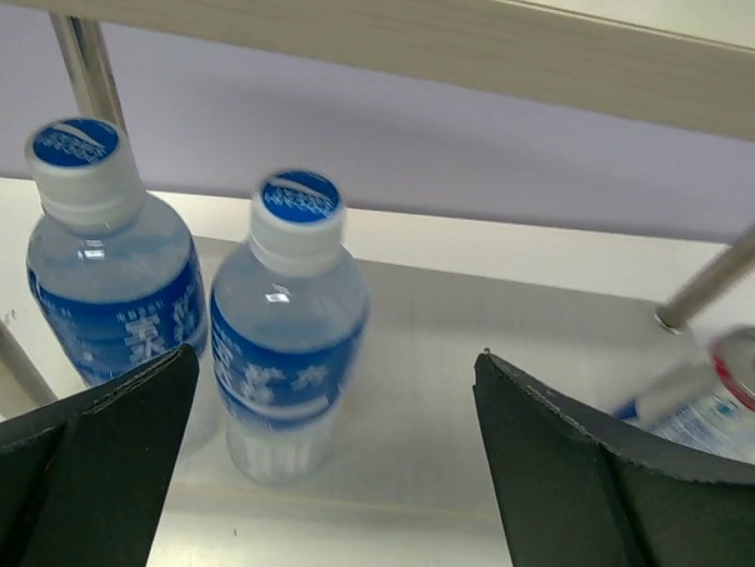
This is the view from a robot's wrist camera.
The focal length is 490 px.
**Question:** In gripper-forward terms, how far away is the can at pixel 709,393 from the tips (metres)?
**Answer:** 0.044 m

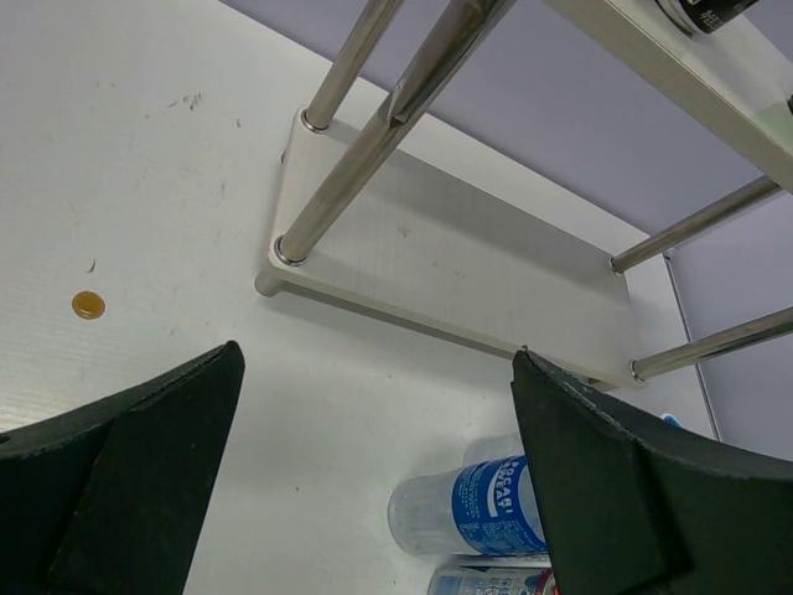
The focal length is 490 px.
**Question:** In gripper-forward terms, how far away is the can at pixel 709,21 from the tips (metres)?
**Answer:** 0.196 m

